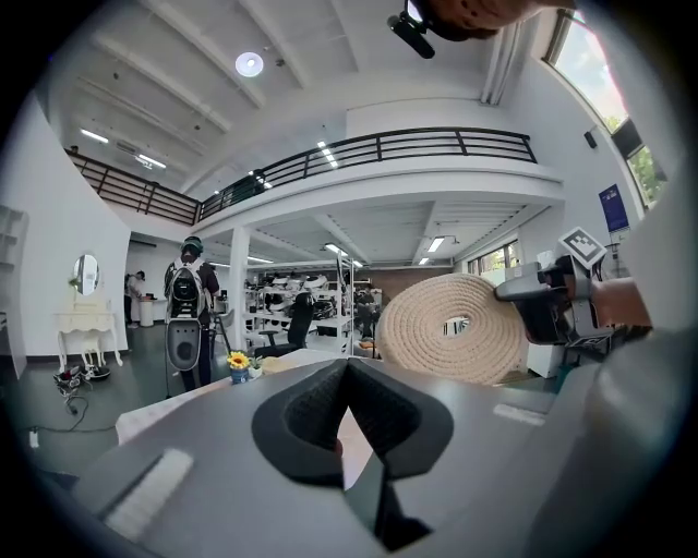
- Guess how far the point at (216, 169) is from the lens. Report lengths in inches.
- 149.4 inches
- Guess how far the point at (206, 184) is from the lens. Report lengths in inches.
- 200.9 inches
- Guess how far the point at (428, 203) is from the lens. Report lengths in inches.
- 97.9 inches
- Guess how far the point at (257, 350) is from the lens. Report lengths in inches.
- 66.8 inches
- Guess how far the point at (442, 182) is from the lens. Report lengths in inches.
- 67.1 inches
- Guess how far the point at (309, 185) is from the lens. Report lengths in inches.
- 85.3 inches
